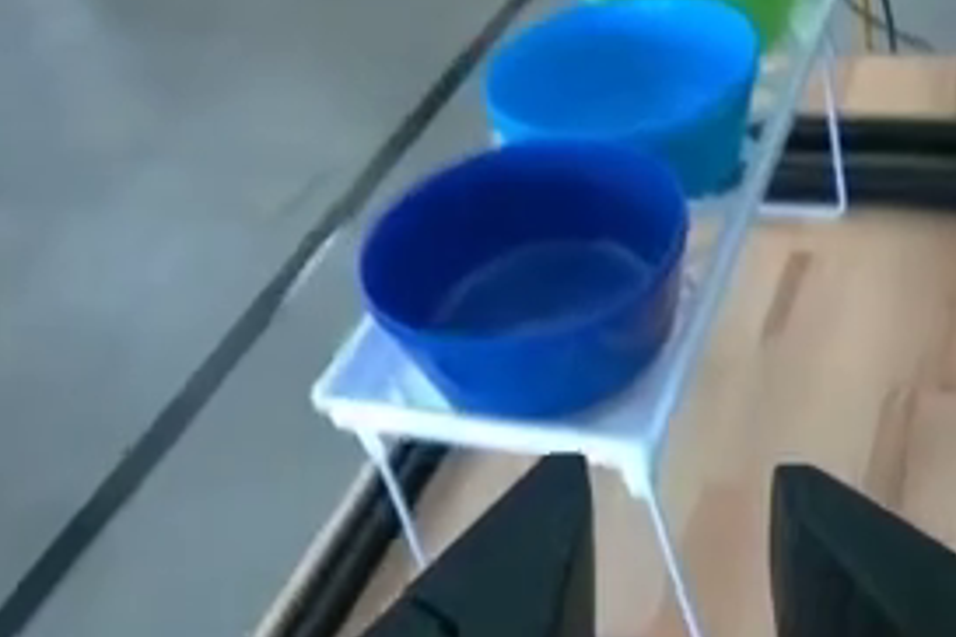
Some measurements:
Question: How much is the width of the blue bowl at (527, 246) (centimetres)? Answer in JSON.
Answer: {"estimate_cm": 11.3}

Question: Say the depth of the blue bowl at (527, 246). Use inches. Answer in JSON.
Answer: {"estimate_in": 18.0}

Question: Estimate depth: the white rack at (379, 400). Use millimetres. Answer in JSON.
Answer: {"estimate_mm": 412}

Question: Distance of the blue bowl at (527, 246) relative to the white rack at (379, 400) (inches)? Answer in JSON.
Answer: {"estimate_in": 3.5}

